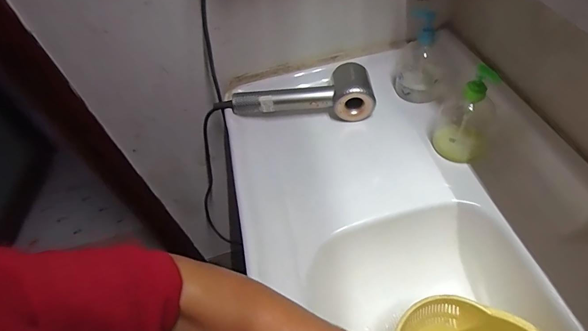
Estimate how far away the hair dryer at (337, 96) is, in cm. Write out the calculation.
Endpoints: (235, 114), (369, 78)
Real span ≈ 26.1 cm
Span in the image = √((369 - 235)² + (114 - 78)²) = 139 px
Focal length ≈ 350 px
Depth = focal length · real span / span in the image = 350 · 26.1 / 139 = 65.7 cm
